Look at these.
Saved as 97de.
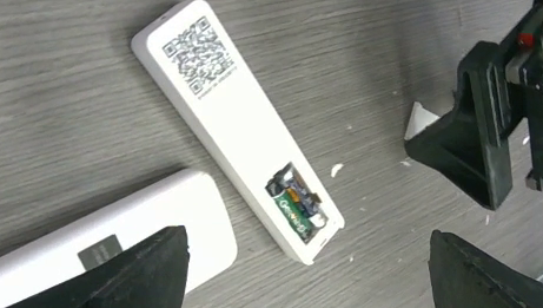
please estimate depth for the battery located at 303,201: 10.9 inches
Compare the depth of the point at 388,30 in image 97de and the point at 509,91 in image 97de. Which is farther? the point at 388,30 in image 97de
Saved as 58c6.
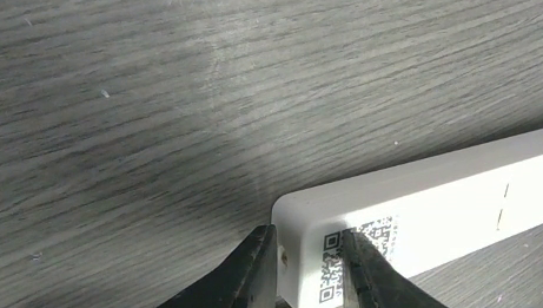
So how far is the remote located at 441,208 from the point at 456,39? 2.2 inches
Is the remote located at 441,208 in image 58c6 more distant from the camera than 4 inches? yep
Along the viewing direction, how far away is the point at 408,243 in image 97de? 14.2 inches
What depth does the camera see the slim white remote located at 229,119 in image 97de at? 9.5 inches
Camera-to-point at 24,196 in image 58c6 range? 4.6 inches
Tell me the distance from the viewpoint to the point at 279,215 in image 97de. 10.5 inches
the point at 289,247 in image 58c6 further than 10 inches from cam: nope
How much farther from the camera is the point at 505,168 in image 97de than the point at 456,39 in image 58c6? 4.2 inches
